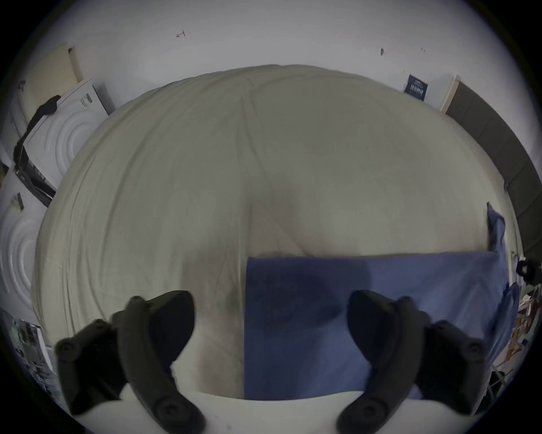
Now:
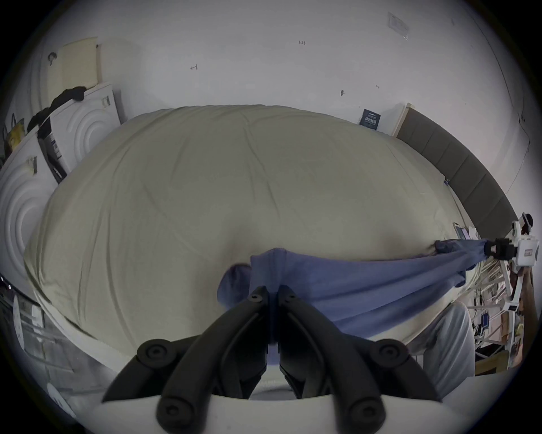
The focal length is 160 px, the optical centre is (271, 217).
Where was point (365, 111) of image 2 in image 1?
[410, 77]
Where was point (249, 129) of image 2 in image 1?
[251, 98]
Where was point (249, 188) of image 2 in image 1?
[232, 277]
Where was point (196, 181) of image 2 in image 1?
[135, 244]
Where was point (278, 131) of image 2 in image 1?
[304, 98]
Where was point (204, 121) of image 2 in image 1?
[186, 96]
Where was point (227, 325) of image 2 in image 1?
on the gripper
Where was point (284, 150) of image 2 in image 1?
[319, 137]
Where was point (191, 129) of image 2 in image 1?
[163, 114]
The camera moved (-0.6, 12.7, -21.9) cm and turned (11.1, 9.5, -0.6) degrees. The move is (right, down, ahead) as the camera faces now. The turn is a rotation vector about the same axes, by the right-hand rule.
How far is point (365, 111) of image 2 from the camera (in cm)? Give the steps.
Same point in image 1: (410, 77)
Lens distortion: too large to triangulate
Depth ≈ 91.8 cm
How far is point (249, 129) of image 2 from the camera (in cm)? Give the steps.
Same point in image 1: (251, 98)
Lens distortion: too large to triangulate
Depth ≈ 51.5 cm
